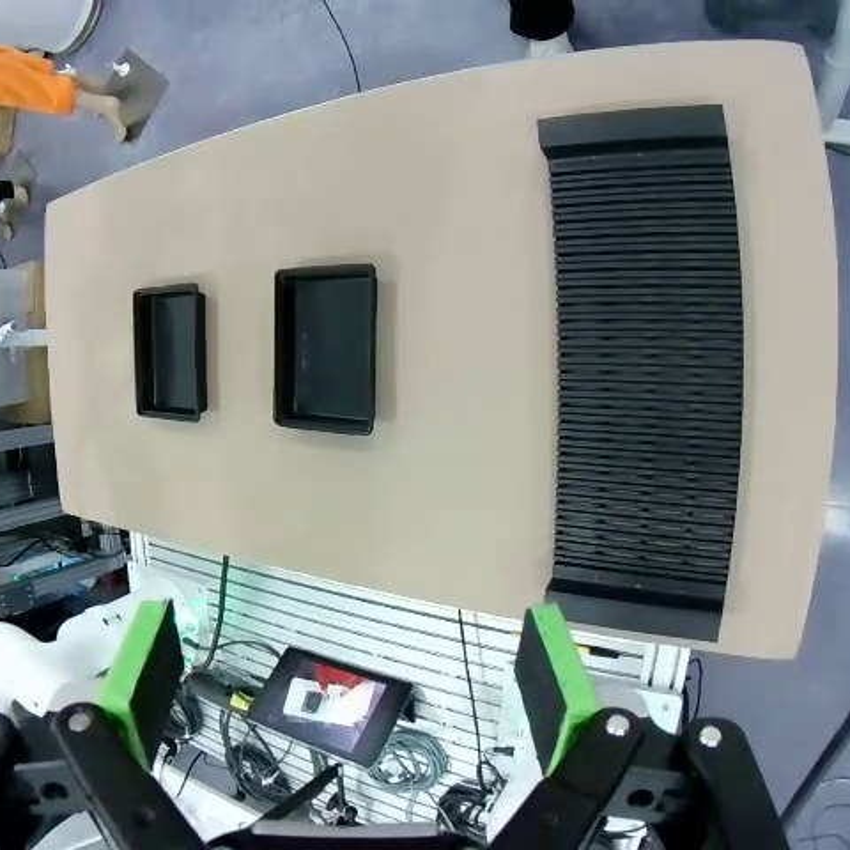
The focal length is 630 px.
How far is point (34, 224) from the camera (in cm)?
263.9
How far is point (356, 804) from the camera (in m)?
1.016
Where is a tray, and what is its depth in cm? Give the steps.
Pixel: (169, 310)
Edges: (168, 288), (172, 419)
Size in pixels = sqrt((172 - 168)^2 + (419 - 288)^2) = 131 px
Real size: about 19.0 cm
Distance = focal length * real size / size in pixels = 630 * 19.0 / 131 = 91.4 cm
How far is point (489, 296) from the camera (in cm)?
62.6
